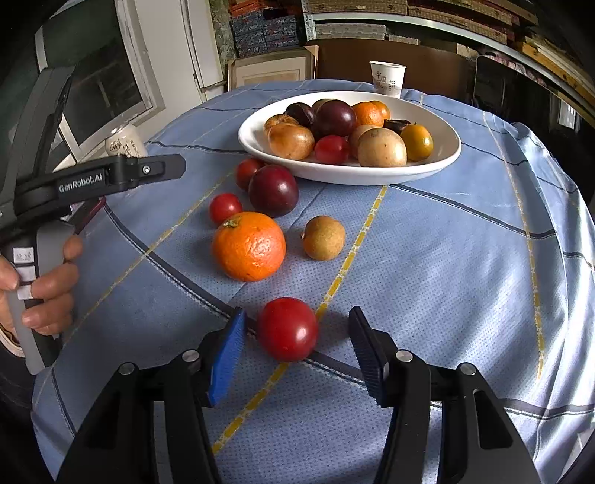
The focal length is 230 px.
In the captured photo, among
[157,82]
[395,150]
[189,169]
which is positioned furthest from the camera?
[157,82]

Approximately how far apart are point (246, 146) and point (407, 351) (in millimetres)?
203

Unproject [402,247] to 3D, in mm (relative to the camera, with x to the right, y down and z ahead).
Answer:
(74, -5, 152)

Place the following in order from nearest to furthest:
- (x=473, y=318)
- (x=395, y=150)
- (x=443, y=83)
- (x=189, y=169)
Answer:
(x=473, y=318) → (x=395, y=150) → (x=189, y=169) → (x=443, y=83)

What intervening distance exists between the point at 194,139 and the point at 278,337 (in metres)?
0.379

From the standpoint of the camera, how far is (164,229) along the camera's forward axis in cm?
19.7

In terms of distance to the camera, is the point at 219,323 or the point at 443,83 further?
the point at 443,83

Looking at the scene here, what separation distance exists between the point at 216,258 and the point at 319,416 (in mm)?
106

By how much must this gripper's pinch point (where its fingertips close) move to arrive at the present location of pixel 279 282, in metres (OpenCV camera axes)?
(-0.014, -0.018, 0.017)

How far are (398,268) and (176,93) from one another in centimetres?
157.0

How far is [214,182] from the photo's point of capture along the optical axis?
0.758 ft

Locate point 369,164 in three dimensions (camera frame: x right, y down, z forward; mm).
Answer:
(55, -71, 166)

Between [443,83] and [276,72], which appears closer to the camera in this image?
[443,83]

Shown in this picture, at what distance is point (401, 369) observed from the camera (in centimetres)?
6.9

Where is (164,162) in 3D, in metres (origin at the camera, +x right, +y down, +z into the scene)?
(-0.092, -0.062, 0.128)

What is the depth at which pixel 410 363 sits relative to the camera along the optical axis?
0.227 feet

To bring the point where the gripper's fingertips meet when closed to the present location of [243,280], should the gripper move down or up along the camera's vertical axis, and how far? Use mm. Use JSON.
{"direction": "up", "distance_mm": 21}

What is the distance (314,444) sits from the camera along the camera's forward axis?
0.276ft

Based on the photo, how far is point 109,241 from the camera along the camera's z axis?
0.204m

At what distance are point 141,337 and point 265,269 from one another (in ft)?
0.345

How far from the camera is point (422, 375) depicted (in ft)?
0.204

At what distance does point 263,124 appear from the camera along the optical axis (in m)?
0.266

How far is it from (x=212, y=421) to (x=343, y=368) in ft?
0.256

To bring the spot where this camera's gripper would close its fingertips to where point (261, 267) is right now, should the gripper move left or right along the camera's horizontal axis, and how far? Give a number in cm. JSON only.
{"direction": "left", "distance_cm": 2.3}

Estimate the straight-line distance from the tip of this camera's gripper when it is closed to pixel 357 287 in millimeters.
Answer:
40

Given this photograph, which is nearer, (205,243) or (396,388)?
(396,388)

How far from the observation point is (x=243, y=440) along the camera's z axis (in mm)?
86
